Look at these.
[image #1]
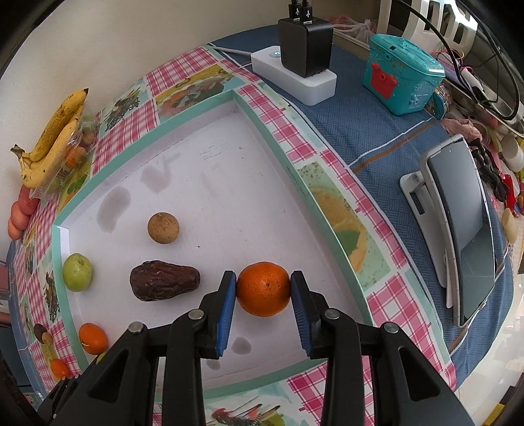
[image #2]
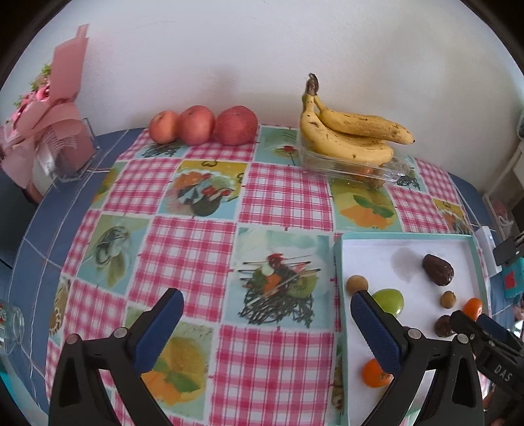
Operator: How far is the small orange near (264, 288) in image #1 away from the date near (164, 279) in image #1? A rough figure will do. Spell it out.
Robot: Three inches
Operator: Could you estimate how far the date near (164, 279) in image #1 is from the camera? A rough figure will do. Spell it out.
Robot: Five inches
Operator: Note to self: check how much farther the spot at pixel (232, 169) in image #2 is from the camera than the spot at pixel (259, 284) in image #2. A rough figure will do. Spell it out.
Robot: Three inches
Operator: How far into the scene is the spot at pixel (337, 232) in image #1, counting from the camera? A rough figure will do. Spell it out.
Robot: Six inches
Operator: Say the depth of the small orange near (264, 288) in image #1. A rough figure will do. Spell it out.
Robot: Four inches
